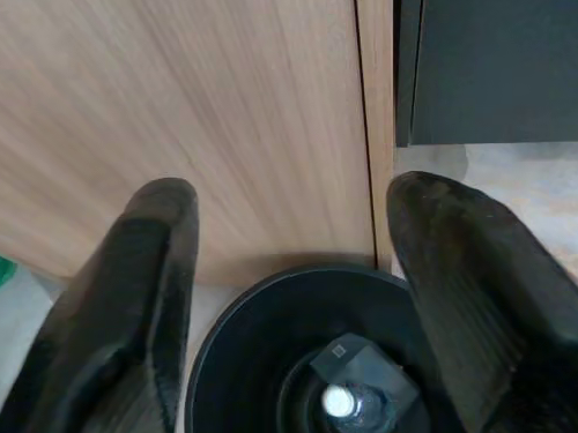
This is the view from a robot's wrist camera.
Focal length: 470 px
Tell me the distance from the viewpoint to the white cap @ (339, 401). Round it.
62 cm
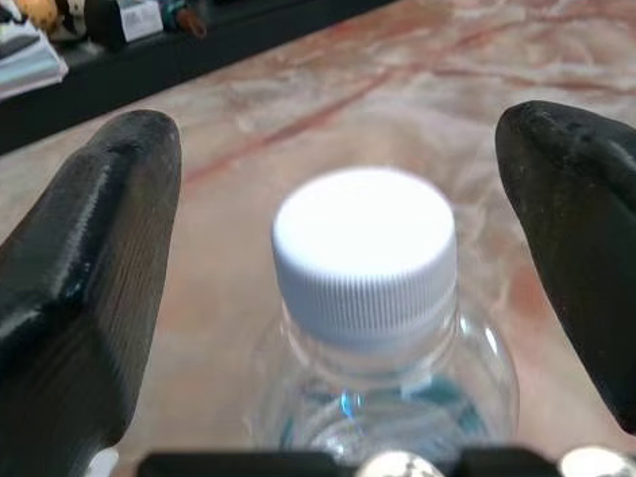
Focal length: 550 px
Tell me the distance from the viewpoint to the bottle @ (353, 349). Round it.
8 cm
